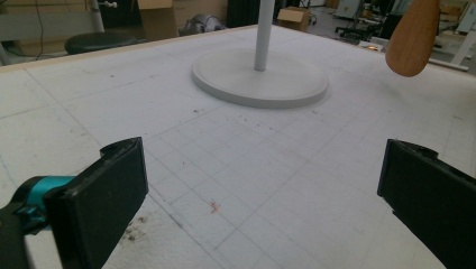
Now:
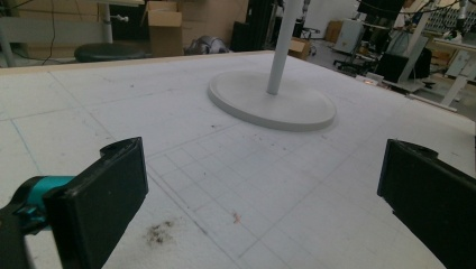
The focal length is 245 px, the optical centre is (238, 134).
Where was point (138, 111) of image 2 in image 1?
[117, 102]
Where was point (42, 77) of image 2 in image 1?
[17, 76]
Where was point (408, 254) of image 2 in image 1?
[398, 231]
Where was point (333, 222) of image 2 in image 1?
[319, 203]
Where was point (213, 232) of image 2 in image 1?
[189, 225]
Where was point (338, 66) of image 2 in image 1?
[340, 34]
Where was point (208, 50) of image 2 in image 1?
[203, 30]
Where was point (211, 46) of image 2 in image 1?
[206, 25]
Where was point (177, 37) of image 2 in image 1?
[170, 19]
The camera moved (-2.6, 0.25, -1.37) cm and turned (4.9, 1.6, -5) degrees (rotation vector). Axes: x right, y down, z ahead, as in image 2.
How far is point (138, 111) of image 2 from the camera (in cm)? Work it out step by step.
Same point in image 1: (117, 102)
Lens distortion: small
Without the rotation = (117, 102) rotated by (-4.9, -1.6, 5) degrees = (112, 112)
Shift in x = 112 − 138 = -26 px
Pixels from centre = 112 − 238 = -126 px
Depth = (focal length × move right − pixels from centre × move ahead) / shift = (245 × (-2.6) − (-126) × (-1.37)) / (-26) = (-637 − 172.62) / (-26) = -809.62 / (-26) = 31.1 cm
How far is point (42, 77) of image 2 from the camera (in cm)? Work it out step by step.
Same point in image 1: (17, 76)
Lens distortion: small
Without the rotation = (17, 76) rotated by (-4.9, -1.6, 5) degrees = (14, 77)
Shift in x = 14 − 42 = -28 px
Pixels from centre = 14 − 238 = -224 px
Depth = (focal length × move right − pixels from centre × move ahead) / shift = (245 × (-2.6) − (-224) × (-1.37)) / (-28) = (-637 − 306.88) / (-28) = -943.88 / (-28) = 33.7 cm
